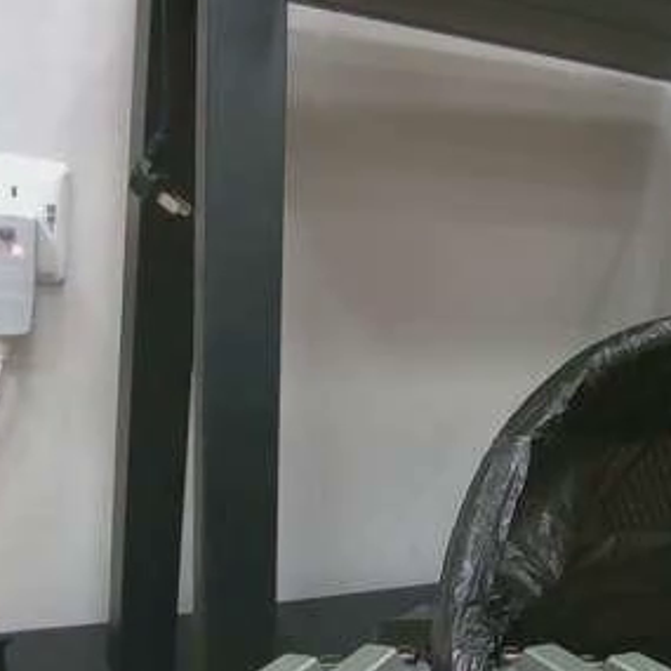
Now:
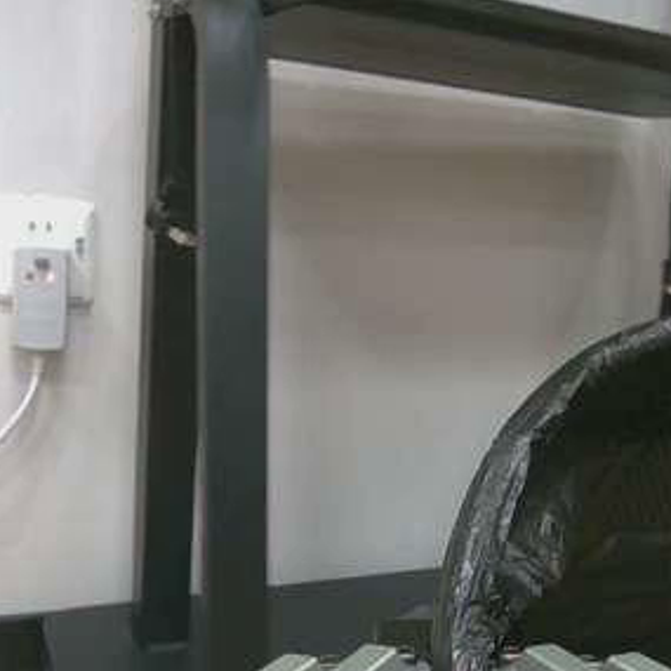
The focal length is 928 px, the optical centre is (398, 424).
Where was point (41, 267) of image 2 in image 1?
[5, 238]
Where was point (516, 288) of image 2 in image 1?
[543, 273]
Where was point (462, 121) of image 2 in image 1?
[490, 83]
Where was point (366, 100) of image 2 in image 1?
[383, 54]
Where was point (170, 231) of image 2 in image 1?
[159, 197]
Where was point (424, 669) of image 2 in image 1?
on the gripper
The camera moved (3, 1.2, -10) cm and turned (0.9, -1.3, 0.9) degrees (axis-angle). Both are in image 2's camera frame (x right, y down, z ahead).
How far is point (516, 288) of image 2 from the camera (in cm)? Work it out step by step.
In image 1: (543, 273)
Lens distortion: small
Without the rotation = (543, 273) rotated by (-0.9, 1.3, -0.9) degrees = (562, 285)
Shift in x = 562 - 516 = 46 px
Pixels from centre = 562 - 398 = 164 px
Depth = (focal length * move right - pixels from centre * move ahead) / shift = (928 * 3 - 164 * (-10)) / 46 = (2784 - (-1640)) / 46 = 4424 / 46 = 96.2 cm
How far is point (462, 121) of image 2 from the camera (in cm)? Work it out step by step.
In image 1: (490, 83)
Lens distortion: small
Without the rotation = (490, 83) rotated by (-0.9, 1.3, -0.9) degrees = (505, 97)
Shift in x = 505 - 462 = 43 px
Pixels from centre = 505 - 398 = 107 px
Depth = (focal length * move right - pixels from centre * move ahead) / shift = (928 * 3 - 107 * (-10)) / 43 = (2784 - (-1070)) / 43 = 3854 / 43 = 89.6 cm
